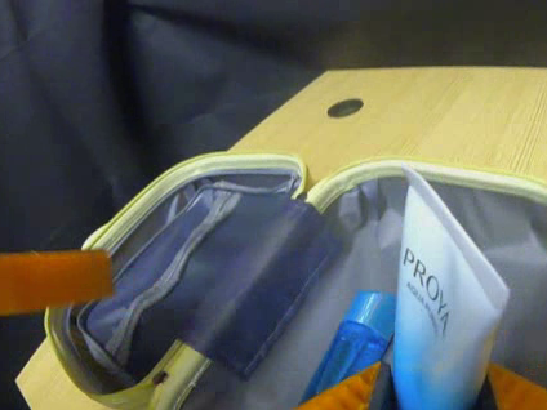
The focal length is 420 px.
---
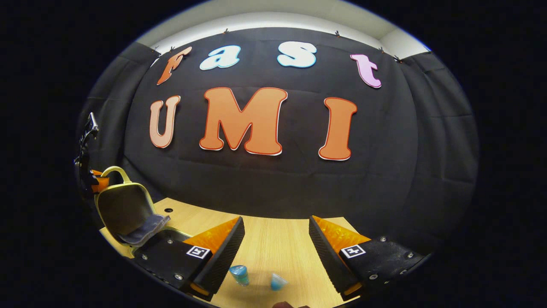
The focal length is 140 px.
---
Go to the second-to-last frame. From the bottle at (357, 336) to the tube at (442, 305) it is 179 millimeters.
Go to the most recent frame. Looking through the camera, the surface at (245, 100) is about 498 millimeters away.
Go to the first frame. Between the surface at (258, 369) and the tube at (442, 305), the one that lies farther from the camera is the surface at (258, 369).
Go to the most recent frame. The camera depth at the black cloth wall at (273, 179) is 562 millimeters.
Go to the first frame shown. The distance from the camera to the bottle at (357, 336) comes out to 258 millimeters.
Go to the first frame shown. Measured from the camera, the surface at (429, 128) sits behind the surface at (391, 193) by 117 millimeters.
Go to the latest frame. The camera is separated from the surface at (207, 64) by 481 millimeters.
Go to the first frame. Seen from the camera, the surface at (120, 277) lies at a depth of 396 millimeters.
